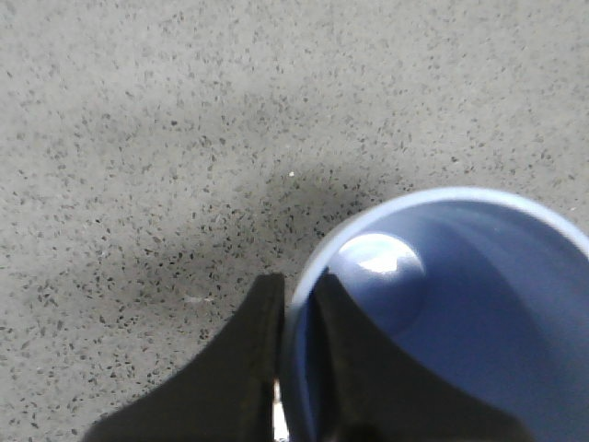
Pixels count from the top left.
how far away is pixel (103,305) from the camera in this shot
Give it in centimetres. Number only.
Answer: 19.9
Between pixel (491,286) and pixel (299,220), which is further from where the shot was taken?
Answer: pixel (299,220)
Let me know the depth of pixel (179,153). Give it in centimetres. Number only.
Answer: 21.6
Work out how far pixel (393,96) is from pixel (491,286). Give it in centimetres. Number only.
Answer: 11.8
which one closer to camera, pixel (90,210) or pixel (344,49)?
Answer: pixel (90,210)
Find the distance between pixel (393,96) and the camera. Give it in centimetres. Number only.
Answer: 23.5
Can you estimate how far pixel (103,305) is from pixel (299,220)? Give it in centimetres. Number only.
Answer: 9.5
